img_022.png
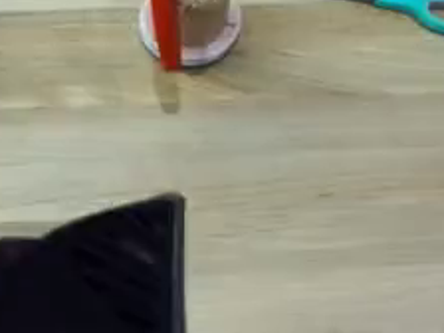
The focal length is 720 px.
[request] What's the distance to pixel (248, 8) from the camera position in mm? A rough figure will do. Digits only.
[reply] 593
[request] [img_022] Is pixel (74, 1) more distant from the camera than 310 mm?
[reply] yes
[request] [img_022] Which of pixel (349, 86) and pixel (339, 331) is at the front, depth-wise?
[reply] pixel (339, 331)
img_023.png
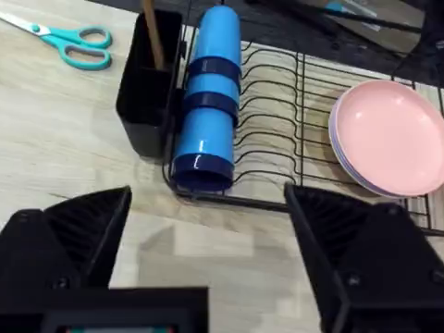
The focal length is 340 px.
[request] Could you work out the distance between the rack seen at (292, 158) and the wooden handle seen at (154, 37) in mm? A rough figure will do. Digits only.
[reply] 256
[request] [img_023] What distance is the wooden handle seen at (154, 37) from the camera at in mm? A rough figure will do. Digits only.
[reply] 394
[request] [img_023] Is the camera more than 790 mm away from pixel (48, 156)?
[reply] no
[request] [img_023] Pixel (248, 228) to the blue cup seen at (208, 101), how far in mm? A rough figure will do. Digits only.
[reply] 177
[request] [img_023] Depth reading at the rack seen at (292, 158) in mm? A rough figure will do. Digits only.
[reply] 504
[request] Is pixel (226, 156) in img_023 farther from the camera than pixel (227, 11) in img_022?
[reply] no
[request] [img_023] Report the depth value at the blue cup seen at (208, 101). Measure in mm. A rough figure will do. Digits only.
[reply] 403
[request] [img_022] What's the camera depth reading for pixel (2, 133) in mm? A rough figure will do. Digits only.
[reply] 528
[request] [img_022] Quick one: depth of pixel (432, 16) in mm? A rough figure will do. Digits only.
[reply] 591
